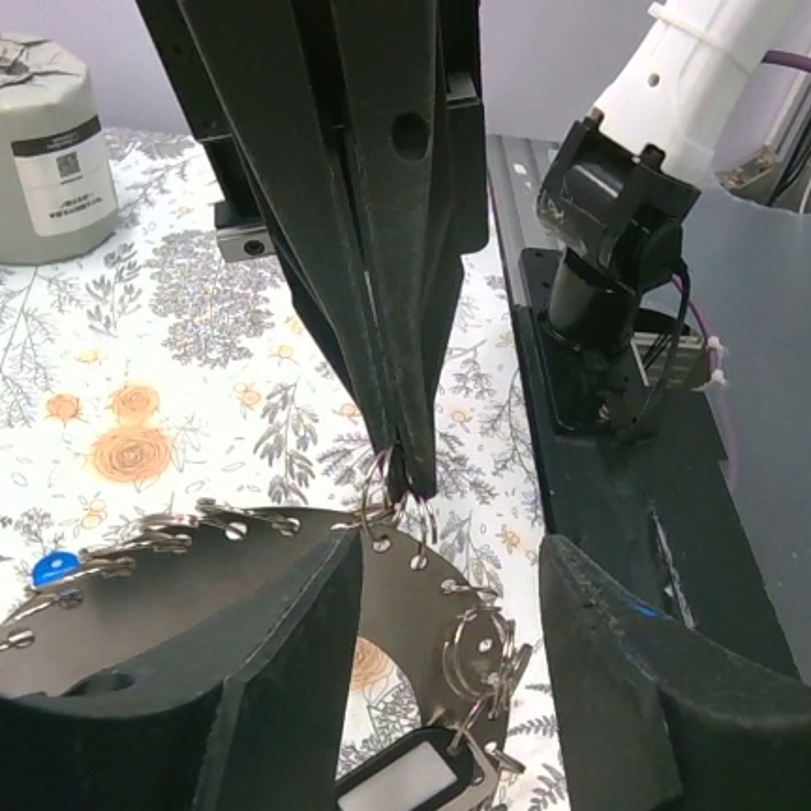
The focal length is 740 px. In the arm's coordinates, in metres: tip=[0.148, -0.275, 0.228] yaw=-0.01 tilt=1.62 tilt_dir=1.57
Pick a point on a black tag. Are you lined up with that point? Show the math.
Black tag: at (425, 759)
Where the gripper would land if lowered vertically: (426, 644)
Offset right in the picture ≈ 0.003 m
Offset up in the picture ≈ -0.018 m
Picture right, in the arm's axes = (cos(yaw), sin(yaw)) = (cos(-0.01), sin(-0.01)) = (1.000, -0.010)
Picture up, in the arm's axes = (-sin(yaw), cos(yaw)) = (0.010, 1.000)
Move = offset right × picture right + offset up × picture up = 0.003 × (1.000, -0.010) + (-0.018) × (0.010, 1.000) = (0.003, -0.018) m
New position = tip + move = (0.148, -0.275) + (0.003, -0.018) = (0.151, -0.293) m
Length of the move = √(0.003² + (-0.018)²) = 0.018 m
Lined up (within 0.02 m)? 0.018 < 0.02, so yes
